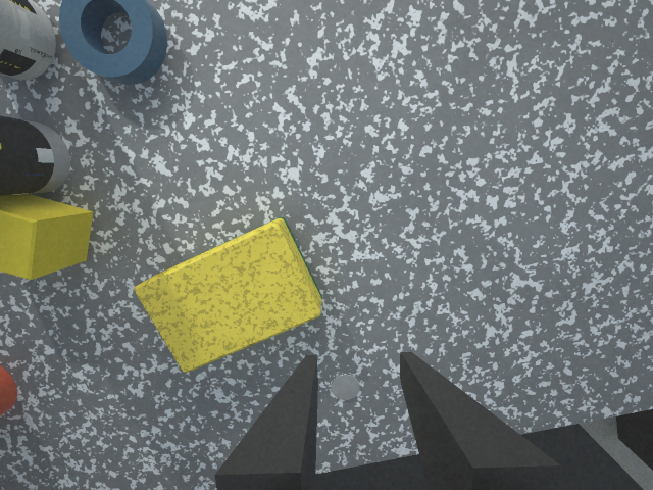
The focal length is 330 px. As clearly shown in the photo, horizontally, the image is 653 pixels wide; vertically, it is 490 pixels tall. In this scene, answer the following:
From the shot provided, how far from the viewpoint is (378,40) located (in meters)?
0.225

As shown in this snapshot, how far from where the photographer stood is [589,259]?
0.831ft

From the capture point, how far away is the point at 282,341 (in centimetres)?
27.2

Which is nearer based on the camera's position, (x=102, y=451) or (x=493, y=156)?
(x=493, y=156)

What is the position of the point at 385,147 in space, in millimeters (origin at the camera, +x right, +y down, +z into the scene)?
(42, -70, 239)

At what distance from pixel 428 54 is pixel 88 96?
0.238 meters

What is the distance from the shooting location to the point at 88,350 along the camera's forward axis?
27.7cm

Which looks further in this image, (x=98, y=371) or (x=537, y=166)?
(x=98, y=371)

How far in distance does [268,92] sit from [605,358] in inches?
13.09

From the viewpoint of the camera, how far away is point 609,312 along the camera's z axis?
0.262 meters

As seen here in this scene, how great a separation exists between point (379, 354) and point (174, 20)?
28.4 cm

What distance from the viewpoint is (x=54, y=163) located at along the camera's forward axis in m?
0.232

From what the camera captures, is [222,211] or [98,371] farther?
[98,371]

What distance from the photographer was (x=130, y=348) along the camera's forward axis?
0.276 metres

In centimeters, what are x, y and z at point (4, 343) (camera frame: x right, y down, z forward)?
(-26.6, 8.1, 27.7)

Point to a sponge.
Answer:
[232, 296]

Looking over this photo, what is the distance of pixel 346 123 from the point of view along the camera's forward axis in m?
0.236

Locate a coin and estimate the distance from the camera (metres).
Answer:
[345,386], 0.277 metres

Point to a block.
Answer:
[41,235]

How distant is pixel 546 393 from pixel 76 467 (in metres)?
0.415
